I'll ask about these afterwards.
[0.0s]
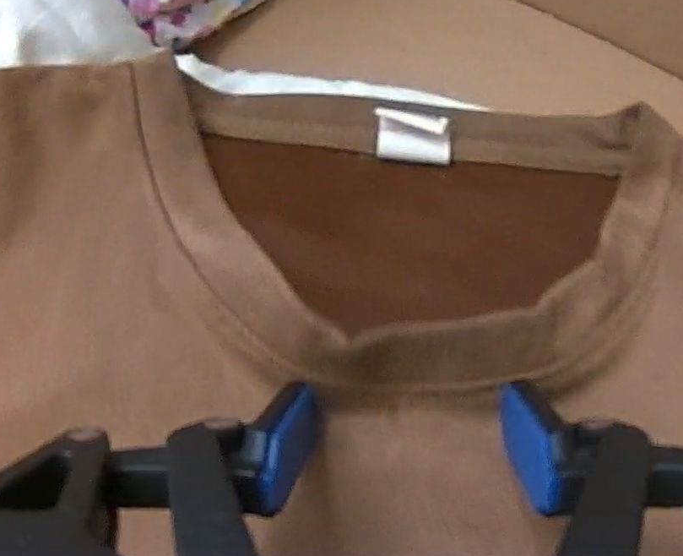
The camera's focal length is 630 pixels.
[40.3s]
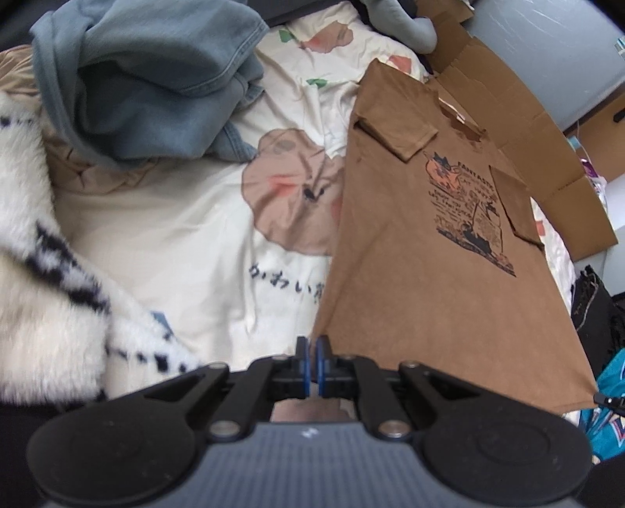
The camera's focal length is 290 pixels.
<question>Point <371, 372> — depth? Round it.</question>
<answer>4 in.</answer>
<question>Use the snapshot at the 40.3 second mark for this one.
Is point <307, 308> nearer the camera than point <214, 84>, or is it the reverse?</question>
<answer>Point <214, 84>.</answer>
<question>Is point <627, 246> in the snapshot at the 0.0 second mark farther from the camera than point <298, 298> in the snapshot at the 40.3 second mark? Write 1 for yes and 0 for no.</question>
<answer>0</answer>
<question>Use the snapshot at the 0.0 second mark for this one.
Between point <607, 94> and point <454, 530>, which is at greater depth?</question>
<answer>Point <607, 94>.</answer>
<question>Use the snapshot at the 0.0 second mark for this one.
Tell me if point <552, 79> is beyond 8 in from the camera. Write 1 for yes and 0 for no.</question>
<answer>1</answer>
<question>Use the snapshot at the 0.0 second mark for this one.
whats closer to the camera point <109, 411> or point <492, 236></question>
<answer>Point <109, 411>.</answer>
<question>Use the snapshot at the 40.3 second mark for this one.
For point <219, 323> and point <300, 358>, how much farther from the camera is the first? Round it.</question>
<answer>6 in.</answer>
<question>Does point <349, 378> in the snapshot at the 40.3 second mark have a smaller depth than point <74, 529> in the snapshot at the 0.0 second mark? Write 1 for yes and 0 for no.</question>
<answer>0</answer>
